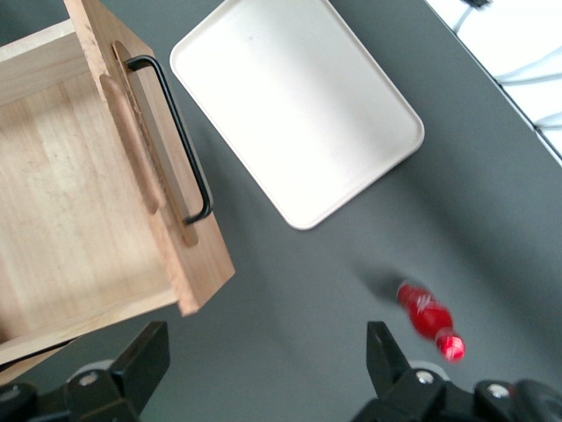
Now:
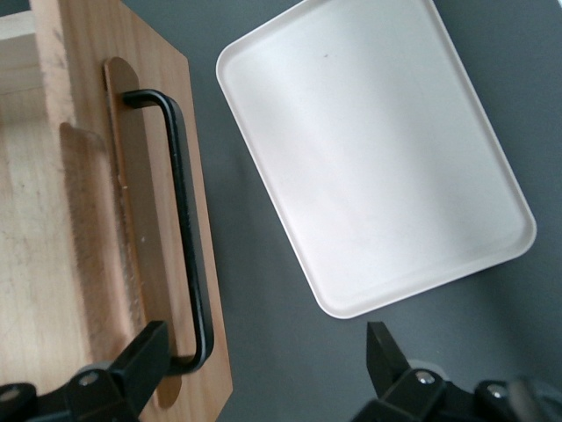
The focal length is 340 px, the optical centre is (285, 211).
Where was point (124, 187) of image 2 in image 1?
[139, 113]
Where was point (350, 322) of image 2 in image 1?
[314, 231]
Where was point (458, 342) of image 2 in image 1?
[394, 222]
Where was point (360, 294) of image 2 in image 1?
[316, 207]
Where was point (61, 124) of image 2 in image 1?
[100, 76]
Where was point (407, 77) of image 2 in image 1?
[312, 40]
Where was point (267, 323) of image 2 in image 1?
[253, 249]
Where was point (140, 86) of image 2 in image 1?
[131, 60]
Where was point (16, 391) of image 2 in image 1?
on the gripper
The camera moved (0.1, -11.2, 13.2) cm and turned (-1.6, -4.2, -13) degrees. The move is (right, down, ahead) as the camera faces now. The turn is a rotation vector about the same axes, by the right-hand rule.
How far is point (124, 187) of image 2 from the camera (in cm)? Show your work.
Same point in image 1: (139, 113)
Lens distortion: small
Corrected for the turn = (139, 113) rotated by (1.6, 4.2, 13) degrees = (192, 78)
Parallax in y = 78 − 187 = -109 px
Pixels from centre = 78 − 211 = -133 px
Depth = (focal length × move down − pixels from centre × move ahead) / parallax = (340 × (-11.2) − (-133) × 13.2) / (-109) = (-3808 − (-1755.6)) / (-109) = -2052.4 / (-109) = 18.8 cm
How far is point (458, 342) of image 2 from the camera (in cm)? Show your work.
Same point in image 1: (394, 222)
Lens distortion: small
Corrected for the turn = (394, 222) rotated by (1.6, 4.2, 13) degrees = (417, 240)
Parallax in y = 240 − 342 = -102 px
Pixels from centre = 240 − 211 = 29 px
Depth = (focal length × move down − pixels from centre × move ahead) / parallax = (340 × (-11.2) − 29 × 13.2) / (-102) = (-3808 − 382.8) / (-102) = -4190.8 / (-102) = 41.1 cm
